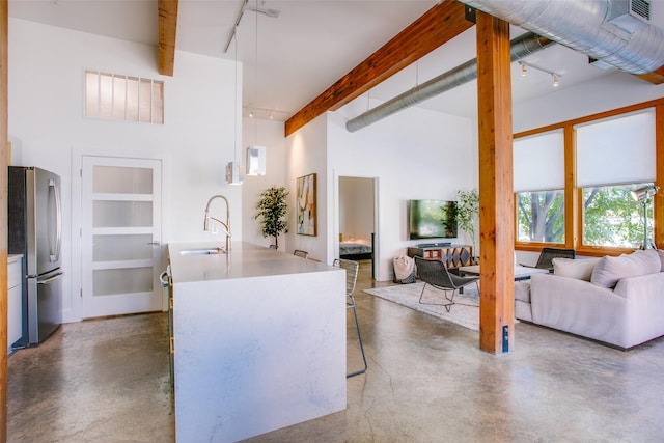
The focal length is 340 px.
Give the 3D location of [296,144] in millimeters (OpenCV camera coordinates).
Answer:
(-820, -1760, 7781)

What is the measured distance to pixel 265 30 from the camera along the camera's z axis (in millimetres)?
4227

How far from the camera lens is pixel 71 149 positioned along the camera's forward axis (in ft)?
13.6

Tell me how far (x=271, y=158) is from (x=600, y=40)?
6.46m

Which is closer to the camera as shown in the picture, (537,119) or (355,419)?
(355,419)

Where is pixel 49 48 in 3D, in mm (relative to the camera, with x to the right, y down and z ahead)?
(-3400, -2083, 4082)

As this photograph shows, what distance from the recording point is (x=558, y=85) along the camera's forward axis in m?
6.06

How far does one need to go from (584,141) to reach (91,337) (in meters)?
7.91

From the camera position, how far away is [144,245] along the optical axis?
453cm

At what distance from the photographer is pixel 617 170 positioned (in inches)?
221

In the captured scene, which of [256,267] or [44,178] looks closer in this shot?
[256,267]

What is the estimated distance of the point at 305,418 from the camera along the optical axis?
208cm

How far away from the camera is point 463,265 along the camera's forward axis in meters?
7.25

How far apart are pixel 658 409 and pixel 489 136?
2319mm

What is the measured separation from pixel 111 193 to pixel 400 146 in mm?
5295

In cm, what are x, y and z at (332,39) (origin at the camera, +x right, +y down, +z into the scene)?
(1, -238, 444)

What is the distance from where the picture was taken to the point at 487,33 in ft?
10.3

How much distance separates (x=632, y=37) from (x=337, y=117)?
4.37m

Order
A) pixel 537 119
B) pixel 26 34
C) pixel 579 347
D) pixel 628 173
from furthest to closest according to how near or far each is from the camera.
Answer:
1. pixel 537 119
2. pixel 628 173
3. pixel 26 34
4. pixel 579 347

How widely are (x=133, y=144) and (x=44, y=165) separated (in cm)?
98

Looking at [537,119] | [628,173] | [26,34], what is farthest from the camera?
[537,119]

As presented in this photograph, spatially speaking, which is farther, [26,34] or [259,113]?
[259,113]

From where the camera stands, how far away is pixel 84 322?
4.15 m
